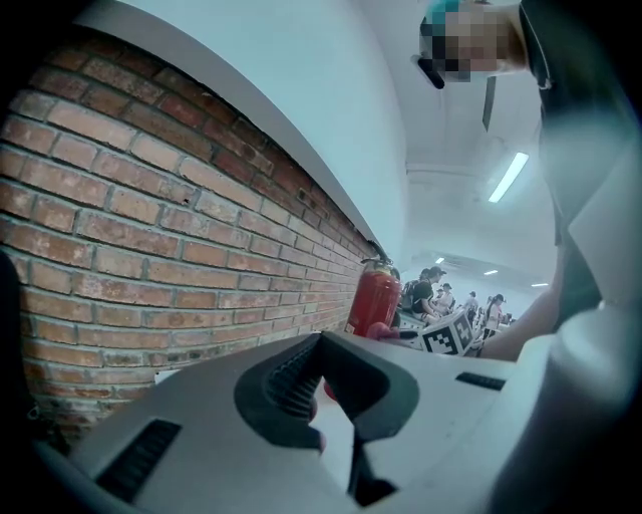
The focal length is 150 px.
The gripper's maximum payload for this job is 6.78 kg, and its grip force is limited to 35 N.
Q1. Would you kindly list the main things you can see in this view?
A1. I can see a brick wall, a red fire extinguisher, a black-and-white patterned marker, ceiling lights, several people and the gripper.

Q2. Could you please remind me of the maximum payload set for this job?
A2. It is 6.78 kg.

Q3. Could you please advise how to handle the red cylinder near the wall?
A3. Please grip it firmly and keep it upright, taking care not to squeeze any lever at the top.

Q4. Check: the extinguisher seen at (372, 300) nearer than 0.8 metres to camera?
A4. Yep

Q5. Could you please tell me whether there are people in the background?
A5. Yes, there are.

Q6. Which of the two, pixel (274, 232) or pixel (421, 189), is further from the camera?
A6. Pixel (421, 189)

